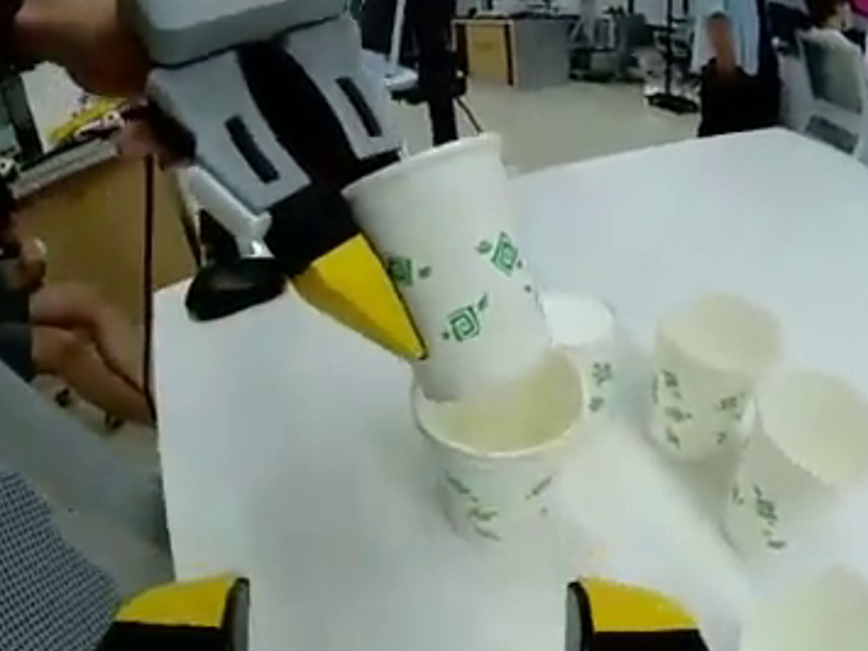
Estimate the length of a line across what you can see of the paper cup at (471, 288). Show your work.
Actual size: about 8.0 cm
Edge pixels: (415, 155), (509, 379)
Size in pixels = sqrt((509 - 415)^2 + (379 - 155)^2) = 243 px
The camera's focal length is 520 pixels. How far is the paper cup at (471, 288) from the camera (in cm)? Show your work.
Distance from the camera = focal length * actual size / size in pixels = 520 * 8.0 / 243 = 17.1 cm
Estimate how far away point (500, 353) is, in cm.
17.0
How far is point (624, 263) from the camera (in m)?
0.45
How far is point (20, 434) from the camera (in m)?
0.23
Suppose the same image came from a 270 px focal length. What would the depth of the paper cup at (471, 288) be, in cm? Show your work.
Distance from the camera = focal length * actual size / size in pixels = 270 * 8.0 / 243 = 8.9 cm
